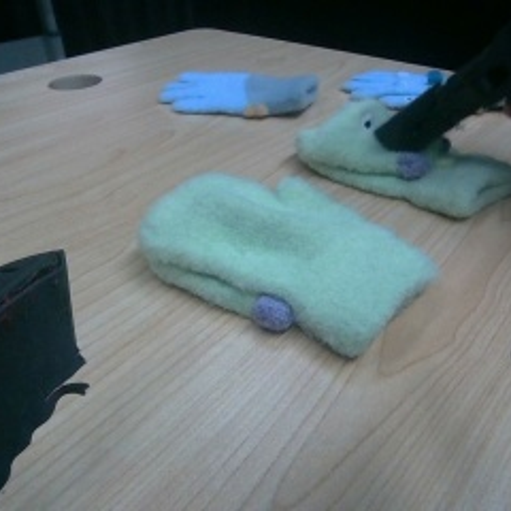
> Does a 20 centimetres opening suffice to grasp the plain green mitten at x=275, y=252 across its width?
yep
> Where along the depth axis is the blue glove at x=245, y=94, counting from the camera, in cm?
I'd estimate 36.5 centimetres.
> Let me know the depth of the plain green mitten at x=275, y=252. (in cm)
About 18.7 centimetres.
